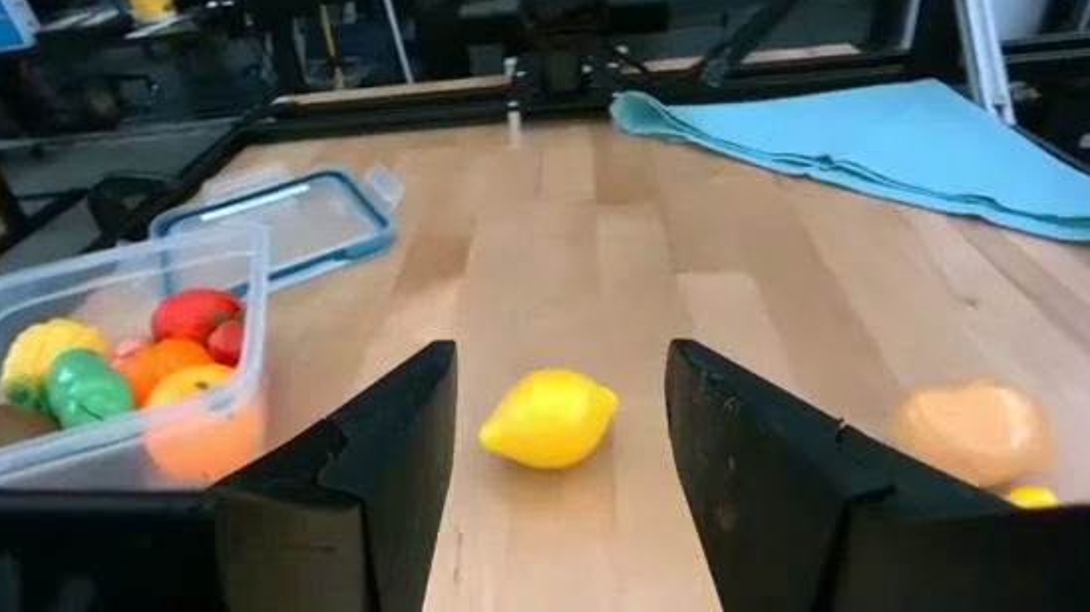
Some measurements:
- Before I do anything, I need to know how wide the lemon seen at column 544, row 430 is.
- 46 mm
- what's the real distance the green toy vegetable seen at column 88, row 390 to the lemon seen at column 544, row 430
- 212 mm
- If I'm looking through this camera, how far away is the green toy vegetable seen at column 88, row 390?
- 297 mm
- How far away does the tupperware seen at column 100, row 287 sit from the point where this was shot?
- 395 mm
